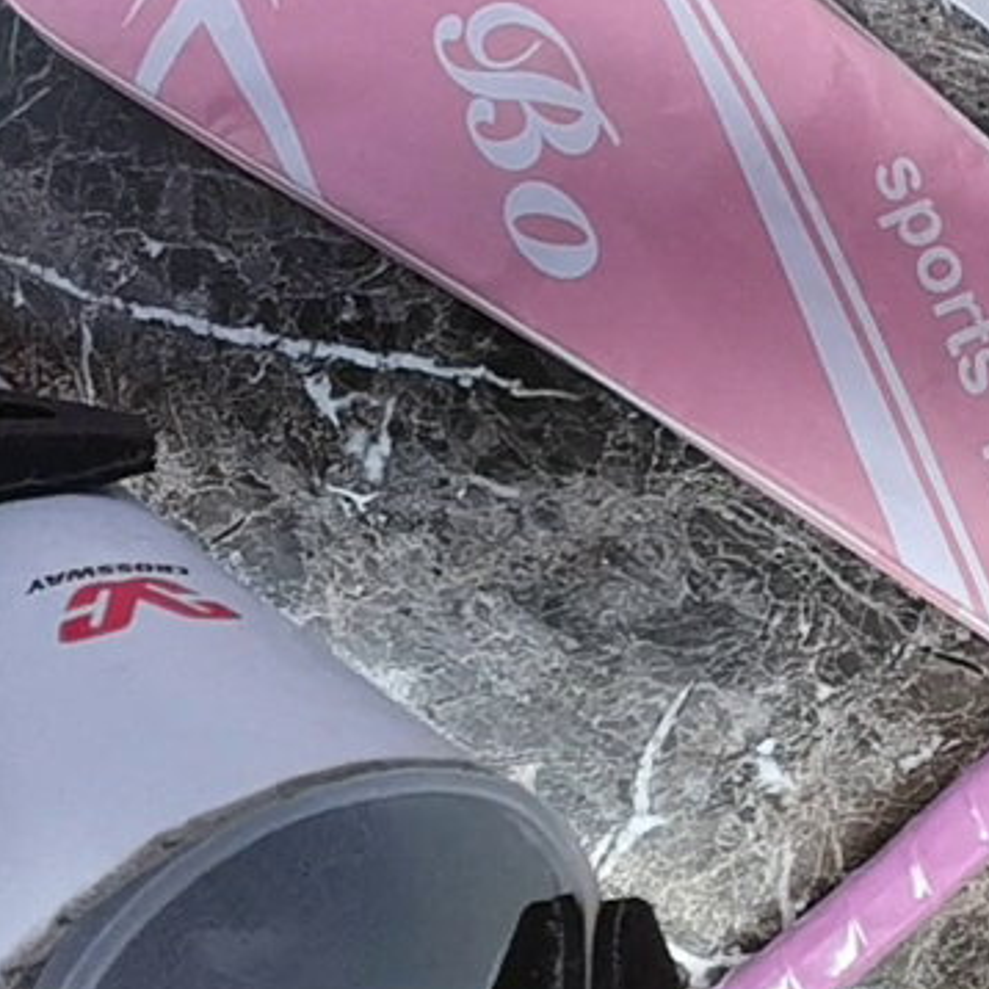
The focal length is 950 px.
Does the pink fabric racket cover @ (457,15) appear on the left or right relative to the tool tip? left
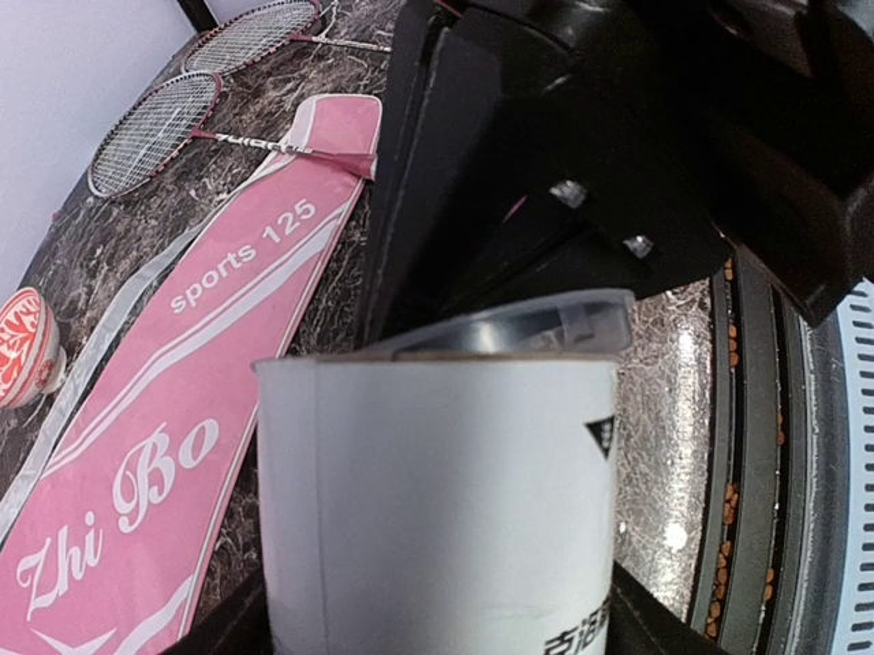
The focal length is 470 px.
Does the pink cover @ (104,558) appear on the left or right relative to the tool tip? left
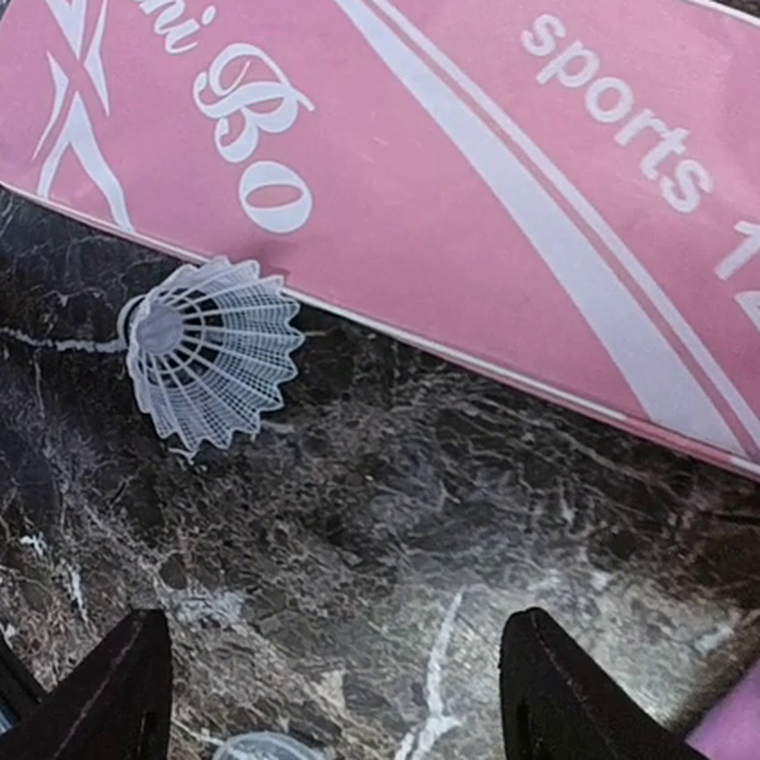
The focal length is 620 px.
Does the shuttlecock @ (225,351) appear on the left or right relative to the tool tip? left
